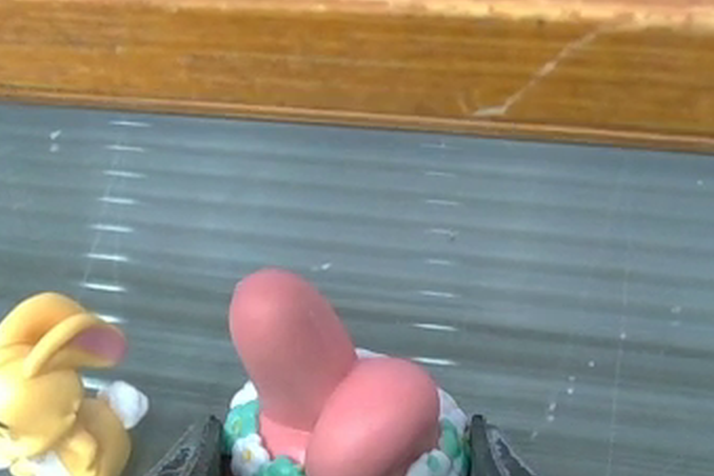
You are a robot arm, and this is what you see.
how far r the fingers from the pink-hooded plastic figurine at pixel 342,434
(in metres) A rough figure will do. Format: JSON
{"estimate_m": 0.03}
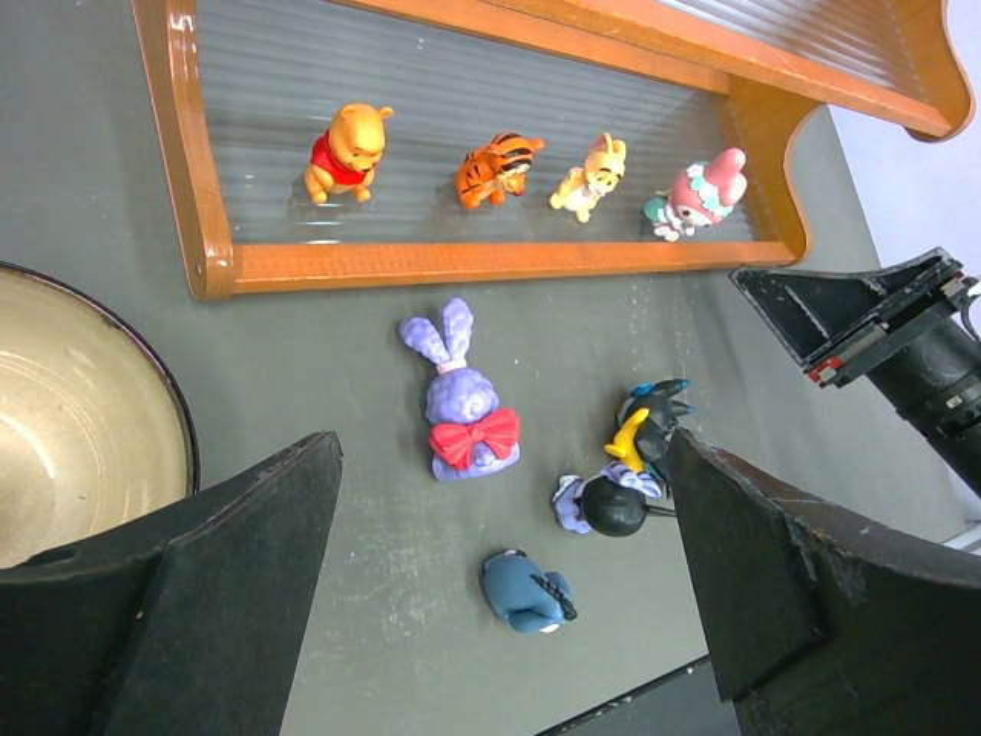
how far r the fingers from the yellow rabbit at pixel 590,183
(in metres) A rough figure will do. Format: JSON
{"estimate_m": 0.25}
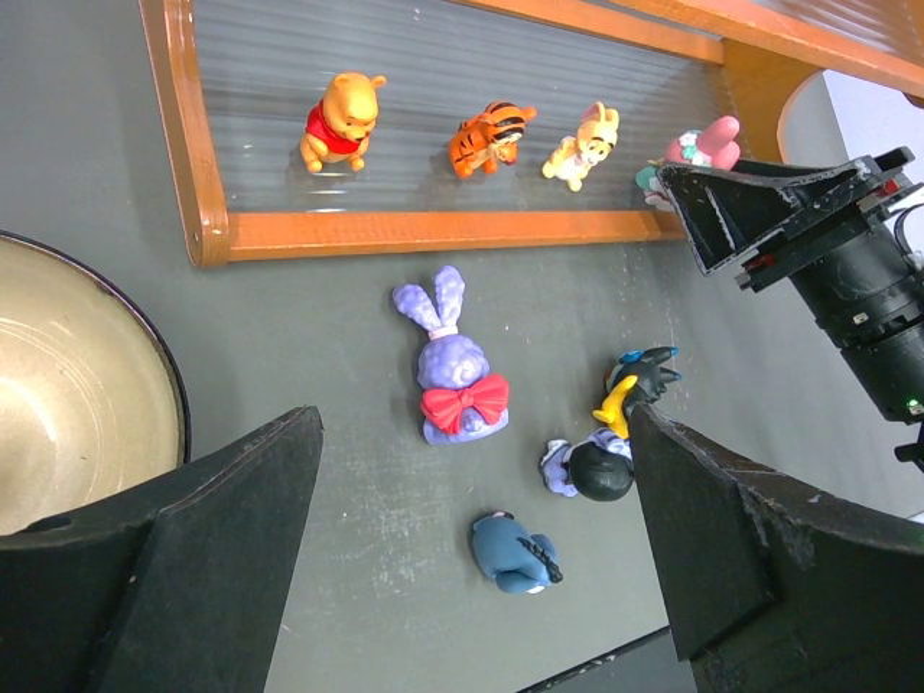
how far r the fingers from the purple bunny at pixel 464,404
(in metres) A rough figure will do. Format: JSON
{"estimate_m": 0.12}
